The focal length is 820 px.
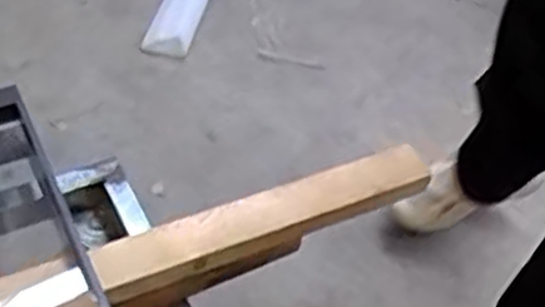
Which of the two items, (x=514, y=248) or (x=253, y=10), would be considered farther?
(x=253, y=10)

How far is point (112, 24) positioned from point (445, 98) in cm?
68.6

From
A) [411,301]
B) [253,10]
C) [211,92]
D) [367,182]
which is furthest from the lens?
[253,10]

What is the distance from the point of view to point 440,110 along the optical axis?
1.629 m

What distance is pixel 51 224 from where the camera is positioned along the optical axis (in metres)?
1.128

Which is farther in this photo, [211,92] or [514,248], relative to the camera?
[211,92]

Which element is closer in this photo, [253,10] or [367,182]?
[367,182]

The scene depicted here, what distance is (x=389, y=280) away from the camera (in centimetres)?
133.8

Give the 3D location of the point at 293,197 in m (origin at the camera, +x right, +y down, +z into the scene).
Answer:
(0.026, 0.055, 1.046)

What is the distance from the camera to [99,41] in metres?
1.634

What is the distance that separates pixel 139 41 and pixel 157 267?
2.566 ft

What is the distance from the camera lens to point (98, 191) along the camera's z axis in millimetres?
1170

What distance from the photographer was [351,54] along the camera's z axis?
1.710 m

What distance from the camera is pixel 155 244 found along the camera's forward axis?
0.967 meters

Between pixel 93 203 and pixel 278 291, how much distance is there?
1.061 ft

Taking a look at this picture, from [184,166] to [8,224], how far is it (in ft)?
1.304

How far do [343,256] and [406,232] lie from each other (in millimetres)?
140

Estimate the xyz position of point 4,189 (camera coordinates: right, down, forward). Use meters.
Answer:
(-0.368, 0.051, 1.110)

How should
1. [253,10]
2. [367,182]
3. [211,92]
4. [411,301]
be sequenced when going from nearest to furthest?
[367,182], [411,301], [211,92], [253,10]

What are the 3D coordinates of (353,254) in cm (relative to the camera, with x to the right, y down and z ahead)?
(12.9, 16.1, 134.9)

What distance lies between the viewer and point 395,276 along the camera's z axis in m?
1.342

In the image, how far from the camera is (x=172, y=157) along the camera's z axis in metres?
1.447

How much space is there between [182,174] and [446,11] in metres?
0.767
